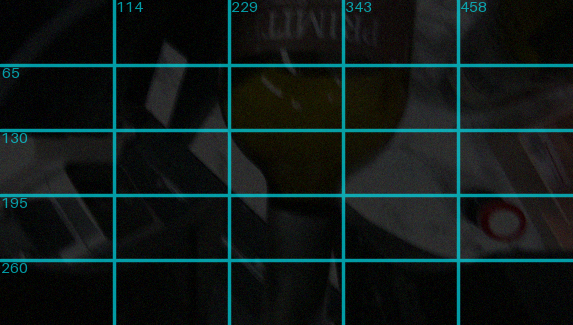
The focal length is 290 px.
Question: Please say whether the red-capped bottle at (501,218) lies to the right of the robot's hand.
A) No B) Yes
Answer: B

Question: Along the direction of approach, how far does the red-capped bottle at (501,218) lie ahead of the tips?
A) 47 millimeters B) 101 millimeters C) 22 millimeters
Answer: A

